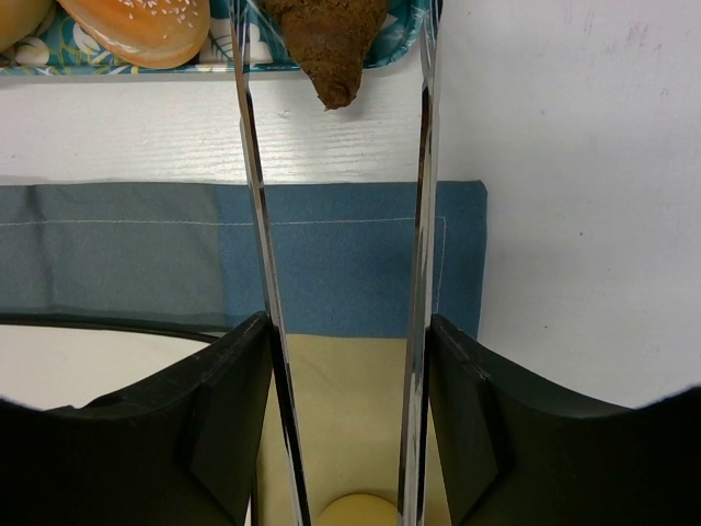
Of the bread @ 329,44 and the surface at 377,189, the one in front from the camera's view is the bread @ 329,44.
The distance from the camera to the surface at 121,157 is 23 cm.
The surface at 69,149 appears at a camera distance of 23 cm.
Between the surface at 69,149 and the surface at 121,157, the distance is 3 cm.
